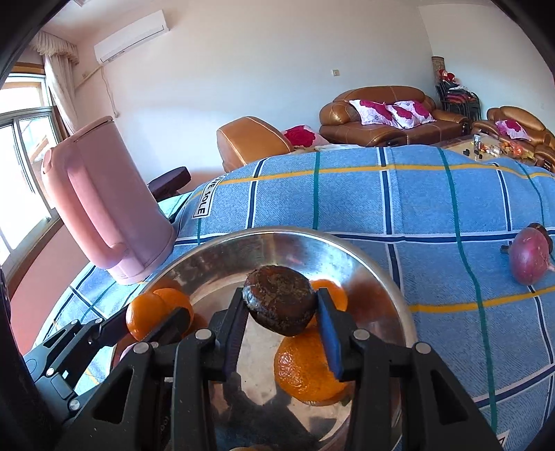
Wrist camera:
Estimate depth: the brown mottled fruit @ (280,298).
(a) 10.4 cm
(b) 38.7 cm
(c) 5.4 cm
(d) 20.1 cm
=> (a) 10.4 cm
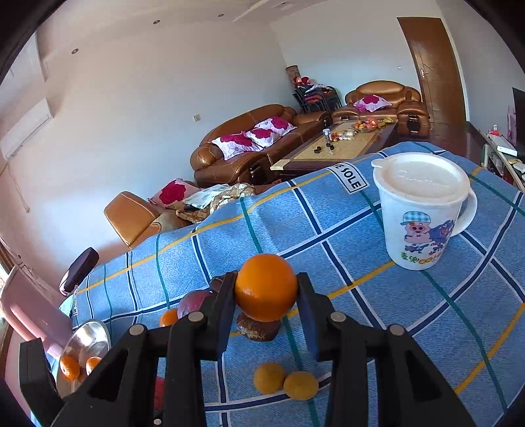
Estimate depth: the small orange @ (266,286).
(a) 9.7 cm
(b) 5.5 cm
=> (a) 9.7 cm
